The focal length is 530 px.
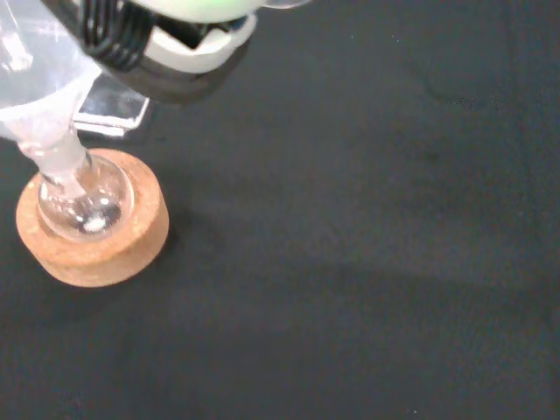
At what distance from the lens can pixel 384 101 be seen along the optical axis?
397 millimetres

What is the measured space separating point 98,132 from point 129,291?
0.415 ft

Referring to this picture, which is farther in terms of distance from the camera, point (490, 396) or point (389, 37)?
point (389, 37)

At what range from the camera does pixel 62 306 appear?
307 mm

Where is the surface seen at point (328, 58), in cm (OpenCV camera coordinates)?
(3.6, -12.0, 42.1)

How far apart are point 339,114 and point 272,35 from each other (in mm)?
98

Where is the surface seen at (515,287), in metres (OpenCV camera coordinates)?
(0.138, 0.045, 0.319)

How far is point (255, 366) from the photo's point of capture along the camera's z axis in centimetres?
29.0

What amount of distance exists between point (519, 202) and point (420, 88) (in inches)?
4.48

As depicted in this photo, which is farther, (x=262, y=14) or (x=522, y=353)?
(x=262, y=14)

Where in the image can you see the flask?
(83, 203)

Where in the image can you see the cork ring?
(101, 249)

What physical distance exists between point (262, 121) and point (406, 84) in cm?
11.5

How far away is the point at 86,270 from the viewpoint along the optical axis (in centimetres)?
30.1

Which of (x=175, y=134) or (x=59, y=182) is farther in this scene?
(x=175, y=134)

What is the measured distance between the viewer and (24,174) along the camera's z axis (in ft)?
1.17

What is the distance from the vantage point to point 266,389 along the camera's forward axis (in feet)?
0.93

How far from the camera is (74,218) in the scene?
297 mm

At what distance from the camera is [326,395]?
0.28 metres
